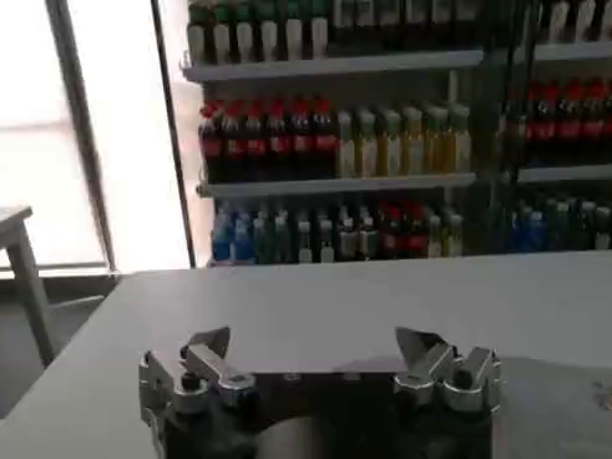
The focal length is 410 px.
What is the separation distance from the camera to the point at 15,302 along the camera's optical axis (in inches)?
84.05

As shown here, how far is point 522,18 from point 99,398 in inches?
48.89

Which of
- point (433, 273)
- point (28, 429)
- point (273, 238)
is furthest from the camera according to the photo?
point (273, 238)

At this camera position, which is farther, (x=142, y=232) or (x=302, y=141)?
(x=142, y=232)

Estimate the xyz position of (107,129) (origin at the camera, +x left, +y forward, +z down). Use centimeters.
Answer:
(94.1, 191.3, -47.6)

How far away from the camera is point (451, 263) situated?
1.930 feet

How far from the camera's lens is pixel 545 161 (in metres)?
1.340

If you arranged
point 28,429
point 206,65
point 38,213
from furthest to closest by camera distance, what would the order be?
point 38,213 → point 206,65 → point 28,429

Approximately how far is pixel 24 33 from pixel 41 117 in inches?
14.36

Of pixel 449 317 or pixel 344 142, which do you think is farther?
pixel 344 142

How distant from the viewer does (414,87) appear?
62.31 inches

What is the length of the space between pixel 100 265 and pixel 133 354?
199.3cm

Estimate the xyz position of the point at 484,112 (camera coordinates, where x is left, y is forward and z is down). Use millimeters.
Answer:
(-532, 1251, -348)

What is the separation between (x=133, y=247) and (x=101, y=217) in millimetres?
223

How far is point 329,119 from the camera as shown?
4.221 feet

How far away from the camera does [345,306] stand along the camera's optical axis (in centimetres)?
49.6

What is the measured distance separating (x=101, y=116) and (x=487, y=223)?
5.628 ft

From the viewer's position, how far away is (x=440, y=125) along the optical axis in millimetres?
1292

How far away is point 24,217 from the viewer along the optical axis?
3.132 ft

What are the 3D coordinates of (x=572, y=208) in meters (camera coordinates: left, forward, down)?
(-0.880, 1.387, -0.068)

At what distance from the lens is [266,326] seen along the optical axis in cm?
46.2

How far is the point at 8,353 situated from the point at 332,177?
1610mm
